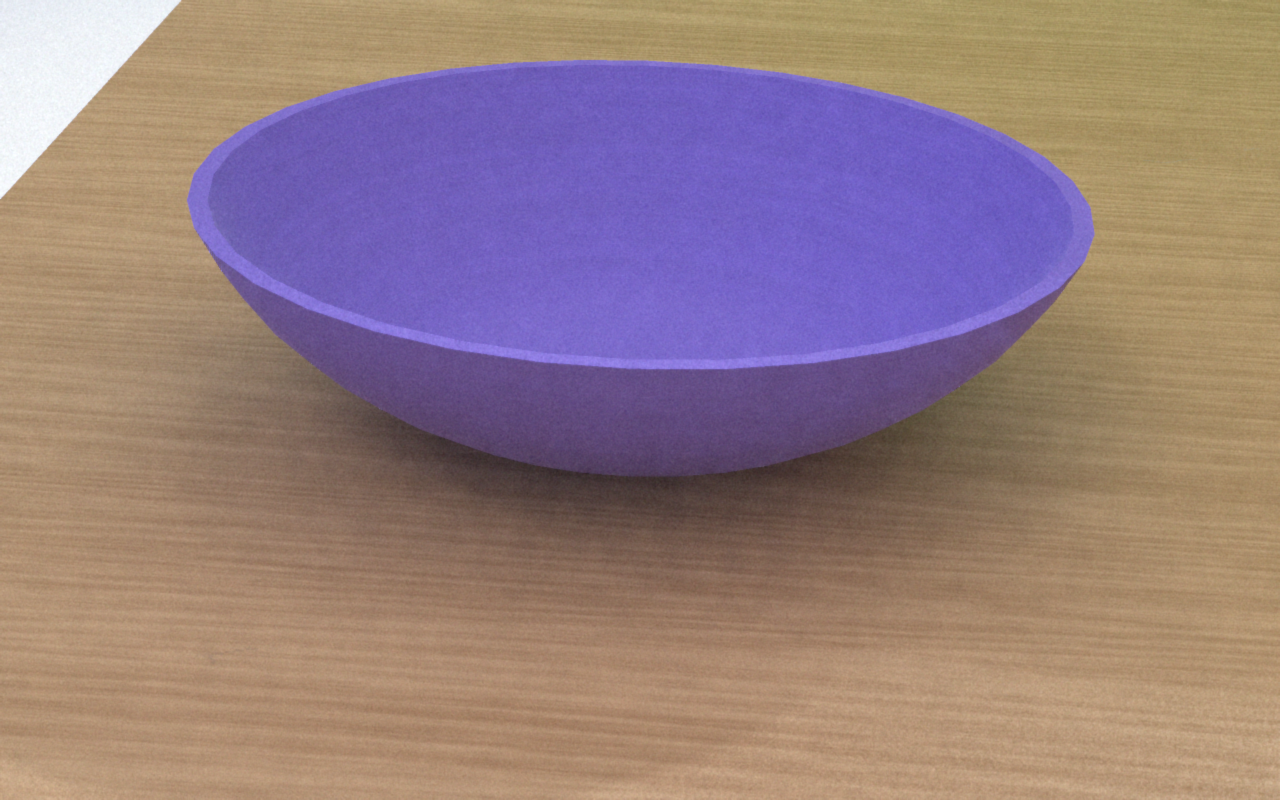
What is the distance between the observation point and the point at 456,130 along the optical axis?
444 mm

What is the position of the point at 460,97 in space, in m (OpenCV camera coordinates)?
(-0.031, -0.052, 0.445)

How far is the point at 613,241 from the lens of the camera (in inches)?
17.46

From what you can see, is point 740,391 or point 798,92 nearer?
point 740,391

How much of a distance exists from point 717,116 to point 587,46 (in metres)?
0.133

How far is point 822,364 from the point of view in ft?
1.103

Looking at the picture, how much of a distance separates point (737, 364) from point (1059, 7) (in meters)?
0.314

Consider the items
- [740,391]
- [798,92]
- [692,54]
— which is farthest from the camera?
[692,54]

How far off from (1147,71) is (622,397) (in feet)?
0.902

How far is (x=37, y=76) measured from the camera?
2.970 metres

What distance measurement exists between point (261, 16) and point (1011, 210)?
238mm

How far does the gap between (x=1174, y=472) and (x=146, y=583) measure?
5.98 inches

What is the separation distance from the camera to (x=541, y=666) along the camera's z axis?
32.7cm

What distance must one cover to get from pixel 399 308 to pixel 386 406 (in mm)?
58

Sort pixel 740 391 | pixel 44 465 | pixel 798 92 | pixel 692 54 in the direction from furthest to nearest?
pixel 692 54, pixel 798 92, pixel 44 465, pixel 740 391

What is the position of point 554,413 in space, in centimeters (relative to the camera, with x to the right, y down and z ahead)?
(-1.1, 0.2, 34.2)

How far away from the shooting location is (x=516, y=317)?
0.422 meters

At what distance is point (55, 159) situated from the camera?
49.7cm

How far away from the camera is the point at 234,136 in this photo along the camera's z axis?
16.17 inches

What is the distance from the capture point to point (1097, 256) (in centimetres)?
46.8

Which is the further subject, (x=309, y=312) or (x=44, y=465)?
(x=44, y=465)

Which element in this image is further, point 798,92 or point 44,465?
point 798,92

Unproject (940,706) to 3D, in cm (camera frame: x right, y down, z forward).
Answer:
(3.7, 3.8, 32.1)
